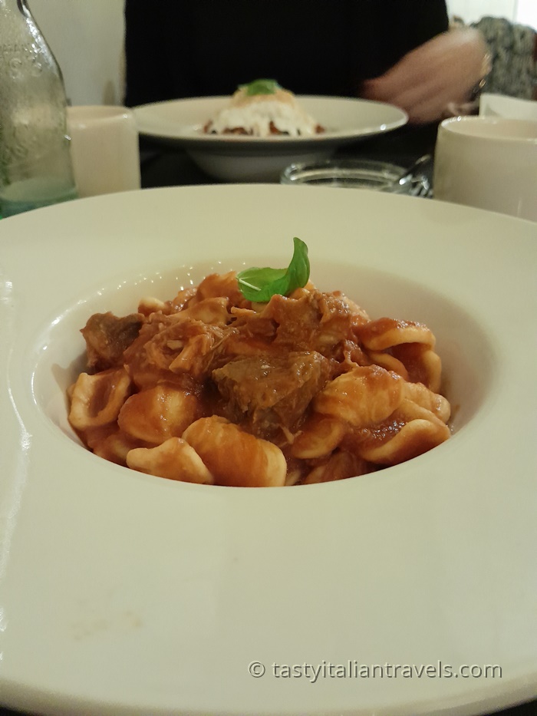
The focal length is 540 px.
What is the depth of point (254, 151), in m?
0.519
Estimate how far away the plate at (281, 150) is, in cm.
54.7
